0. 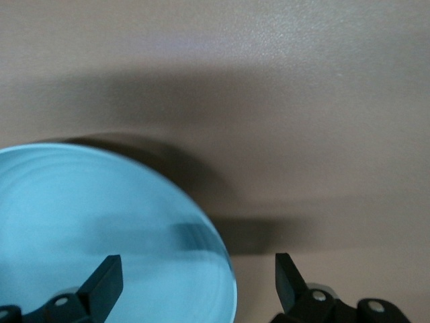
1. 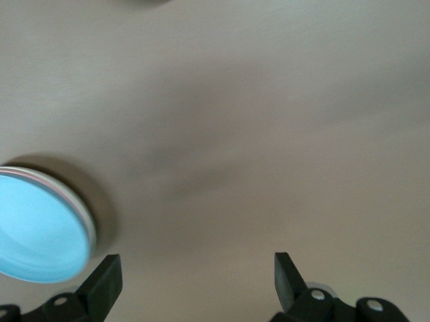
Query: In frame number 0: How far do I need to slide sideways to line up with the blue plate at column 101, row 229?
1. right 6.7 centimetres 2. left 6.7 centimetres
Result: 2
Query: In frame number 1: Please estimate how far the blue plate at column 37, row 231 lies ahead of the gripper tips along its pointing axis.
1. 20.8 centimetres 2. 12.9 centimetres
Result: 1
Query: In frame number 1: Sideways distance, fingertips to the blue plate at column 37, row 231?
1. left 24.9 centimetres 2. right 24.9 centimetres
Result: 1
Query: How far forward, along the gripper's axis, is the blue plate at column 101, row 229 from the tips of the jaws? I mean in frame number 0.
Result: 1.4 centimetres
